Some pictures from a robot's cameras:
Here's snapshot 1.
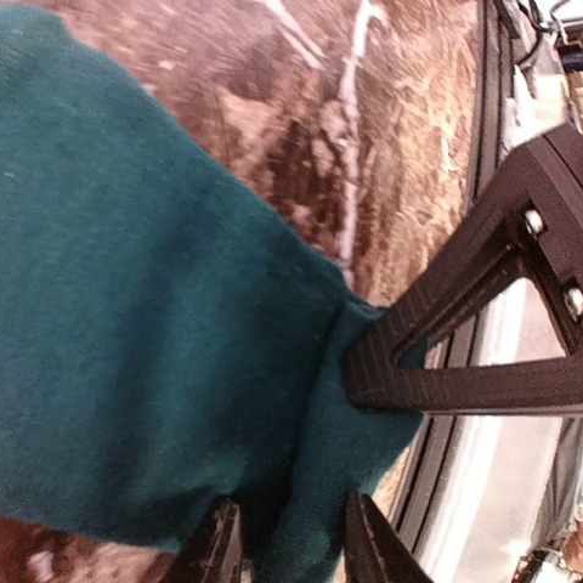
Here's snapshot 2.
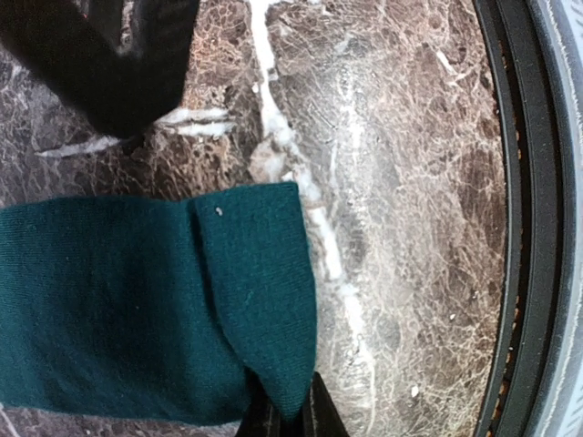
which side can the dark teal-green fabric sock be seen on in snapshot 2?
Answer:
left
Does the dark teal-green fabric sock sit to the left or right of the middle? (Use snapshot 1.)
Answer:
left
